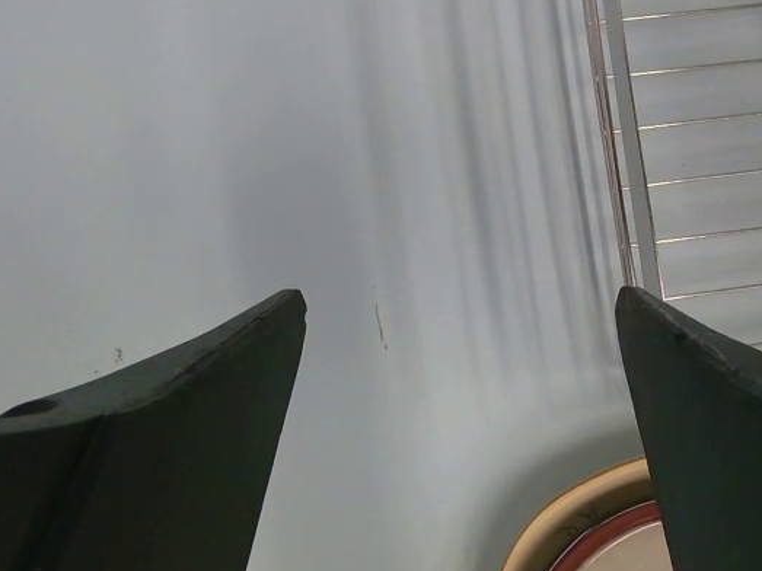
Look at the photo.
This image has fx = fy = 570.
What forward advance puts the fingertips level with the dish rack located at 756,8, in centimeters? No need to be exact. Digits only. 23
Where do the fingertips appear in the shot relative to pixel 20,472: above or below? Above.
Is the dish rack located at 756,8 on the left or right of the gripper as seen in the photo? right
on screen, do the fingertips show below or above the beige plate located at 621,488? Above.
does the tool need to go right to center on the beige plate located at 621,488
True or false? True.
